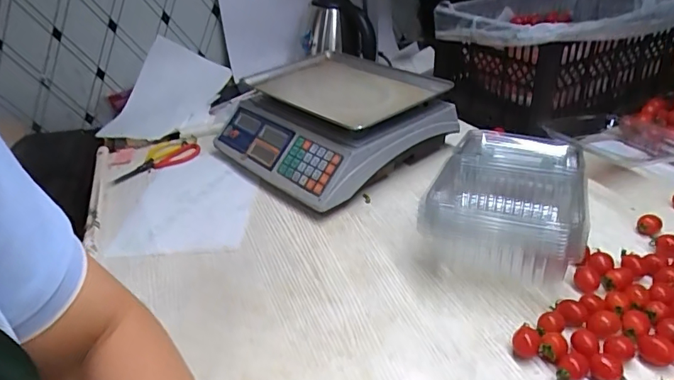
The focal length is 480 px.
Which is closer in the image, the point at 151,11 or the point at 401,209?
the point at 401,209

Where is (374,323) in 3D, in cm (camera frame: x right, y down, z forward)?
(4.2, 15.0, 53.7)

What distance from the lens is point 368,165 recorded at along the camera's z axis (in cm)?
73.1

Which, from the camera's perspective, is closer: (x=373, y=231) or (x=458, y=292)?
(x=458, y=292)

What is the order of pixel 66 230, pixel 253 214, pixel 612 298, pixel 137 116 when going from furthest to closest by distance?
pixel 137 116
pixel 253 214
pixel 612 298
pixel 66 230

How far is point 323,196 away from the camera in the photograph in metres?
0.72

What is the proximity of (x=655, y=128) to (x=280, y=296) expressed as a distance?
0.62 meters

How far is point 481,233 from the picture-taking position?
552 mm

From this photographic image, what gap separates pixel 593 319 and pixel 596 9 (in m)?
0.69

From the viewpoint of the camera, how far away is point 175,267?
669 mm

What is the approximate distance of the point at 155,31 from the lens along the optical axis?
126.0 cm

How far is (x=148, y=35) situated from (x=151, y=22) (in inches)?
1.39

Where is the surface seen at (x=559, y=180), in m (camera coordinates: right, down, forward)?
(0.302, -0.012, 0.647)

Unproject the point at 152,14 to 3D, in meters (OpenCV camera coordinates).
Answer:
(-0.483, -0.460, 1.246)

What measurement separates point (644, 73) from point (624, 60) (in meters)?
0.09

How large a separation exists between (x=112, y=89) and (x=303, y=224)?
80.3 cm

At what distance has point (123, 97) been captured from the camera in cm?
125.1

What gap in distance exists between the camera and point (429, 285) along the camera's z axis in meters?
0.58

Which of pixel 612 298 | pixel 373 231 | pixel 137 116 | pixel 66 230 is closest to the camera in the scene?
pixel 66 230

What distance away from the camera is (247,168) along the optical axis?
2.857ft

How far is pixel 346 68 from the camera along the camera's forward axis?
96.0 cm

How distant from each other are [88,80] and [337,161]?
83.7 centimetres

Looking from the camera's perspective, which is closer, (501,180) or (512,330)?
(512,330)
